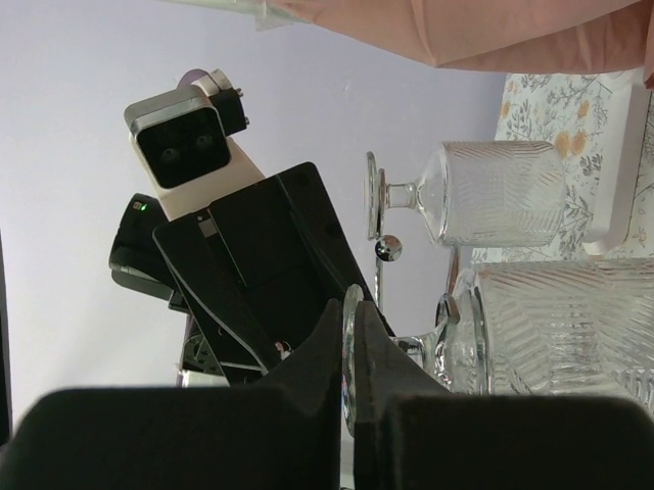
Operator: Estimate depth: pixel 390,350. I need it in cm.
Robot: Around 9.3 cm.
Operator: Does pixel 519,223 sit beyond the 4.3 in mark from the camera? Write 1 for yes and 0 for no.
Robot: 1
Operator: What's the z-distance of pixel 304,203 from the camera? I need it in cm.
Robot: Around 23.0 cm.
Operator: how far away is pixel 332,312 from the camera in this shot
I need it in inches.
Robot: Around 4.8 in.
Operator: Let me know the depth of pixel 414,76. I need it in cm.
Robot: Around 79.7 cm.
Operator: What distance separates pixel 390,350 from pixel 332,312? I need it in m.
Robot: Around 0.032 m.
